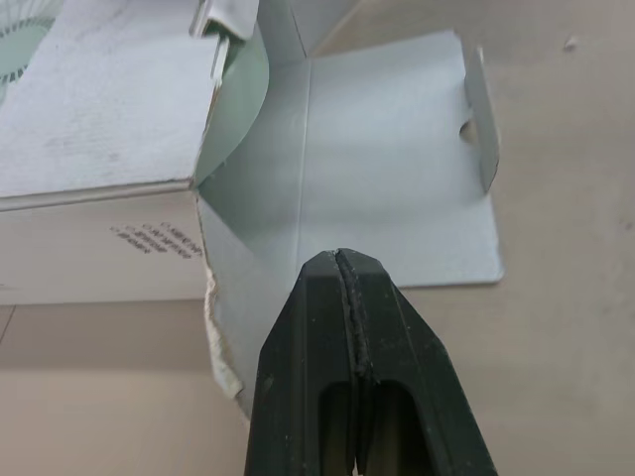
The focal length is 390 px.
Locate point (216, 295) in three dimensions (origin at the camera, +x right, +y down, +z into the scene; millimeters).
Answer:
(-24, 14, 91)

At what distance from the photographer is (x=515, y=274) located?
5.66 inches

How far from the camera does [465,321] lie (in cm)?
14.0

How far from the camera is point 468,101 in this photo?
0.19m

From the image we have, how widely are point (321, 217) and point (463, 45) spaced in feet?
0.41

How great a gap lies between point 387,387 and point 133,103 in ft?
0.33

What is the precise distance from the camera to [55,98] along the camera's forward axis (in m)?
0.12

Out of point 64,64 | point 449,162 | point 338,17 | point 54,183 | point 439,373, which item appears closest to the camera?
point 439,373

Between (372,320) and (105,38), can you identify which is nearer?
(372,320)

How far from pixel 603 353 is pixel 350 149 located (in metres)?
0.13

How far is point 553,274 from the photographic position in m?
0.14

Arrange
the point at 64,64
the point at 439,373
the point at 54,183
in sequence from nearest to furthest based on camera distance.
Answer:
the point at 439,373 → the point at 54,183 → the point at 64,64

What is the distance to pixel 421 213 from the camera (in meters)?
0.17

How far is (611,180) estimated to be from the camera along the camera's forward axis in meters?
0.15

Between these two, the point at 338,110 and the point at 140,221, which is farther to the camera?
the point at 338,110

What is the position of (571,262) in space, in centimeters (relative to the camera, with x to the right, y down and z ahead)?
(9.2, 1.0, 14.1)

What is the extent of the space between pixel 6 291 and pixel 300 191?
13.8 centimetres

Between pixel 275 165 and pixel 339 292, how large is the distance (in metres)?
0.14

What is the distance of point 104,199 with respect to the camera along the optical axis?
0.10 metres

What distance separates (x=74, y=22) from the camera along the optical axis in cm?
13.9

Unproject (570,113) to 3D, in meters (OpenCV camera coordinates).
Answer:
(0.110, -0.054, 0.171)

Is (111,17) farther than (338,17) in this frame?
No

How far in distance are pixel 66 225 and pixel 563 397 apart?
15.9cm
